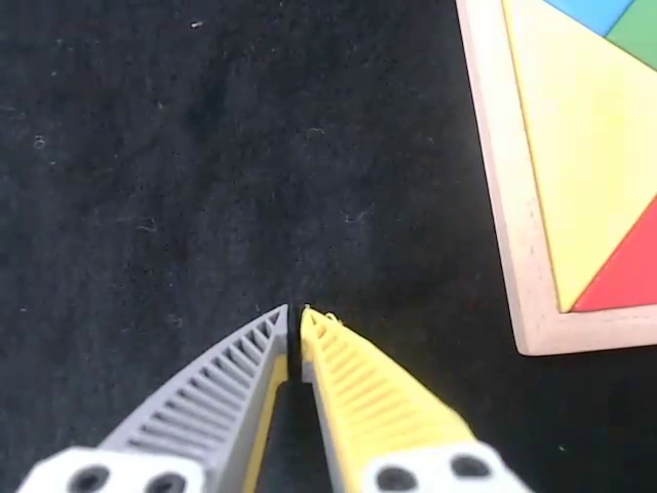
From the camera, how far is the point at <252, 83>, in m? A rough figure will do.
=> 0.15 m
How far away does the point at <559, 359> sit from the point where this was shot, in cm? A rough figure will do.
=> 13 cm
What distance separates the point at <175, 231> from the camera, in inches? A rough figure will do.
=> 6 in
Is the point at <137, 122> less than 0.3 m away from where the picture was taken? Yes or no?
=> yes
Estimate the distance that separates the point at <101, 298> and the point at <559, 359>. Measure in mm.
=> 134 mm
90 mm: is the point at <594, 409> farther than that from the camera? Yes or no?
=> yes
